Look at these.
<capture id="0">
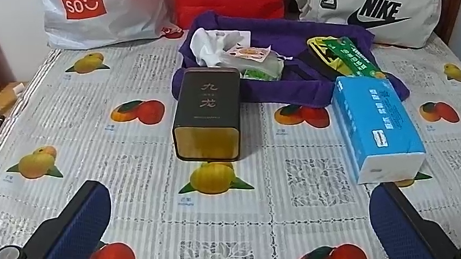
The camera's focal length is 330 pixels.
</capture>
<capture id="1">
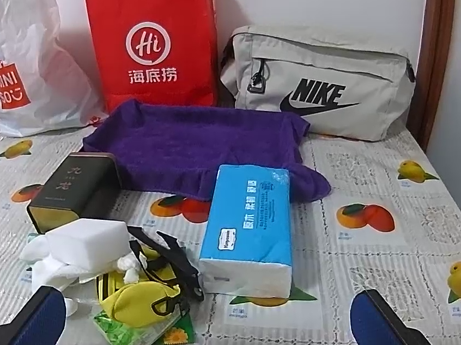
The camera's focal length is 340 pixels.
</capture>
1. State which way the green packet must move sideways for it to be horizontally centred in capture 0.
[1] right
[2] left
2
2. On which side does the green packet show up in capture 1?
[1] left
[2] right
1
